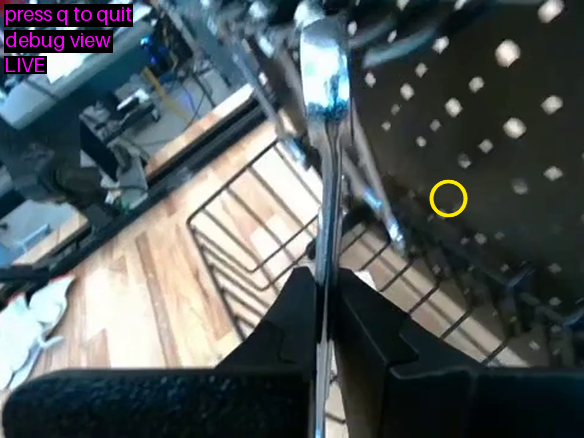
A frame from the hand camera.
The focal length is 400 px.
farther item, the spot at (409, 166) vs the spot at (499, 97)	spot at (409, 166)
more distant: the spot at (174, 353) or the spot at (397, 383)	spot at (174, 353)
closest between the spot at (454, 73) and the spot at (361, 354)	spot at (361, 354)
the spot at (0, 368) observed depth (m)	0.553
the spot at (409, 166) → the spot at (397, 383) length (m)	0.170
